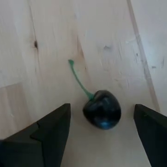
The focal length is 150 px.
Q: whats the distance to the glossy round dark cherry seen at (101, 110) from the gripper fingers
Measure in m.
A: 0.007m
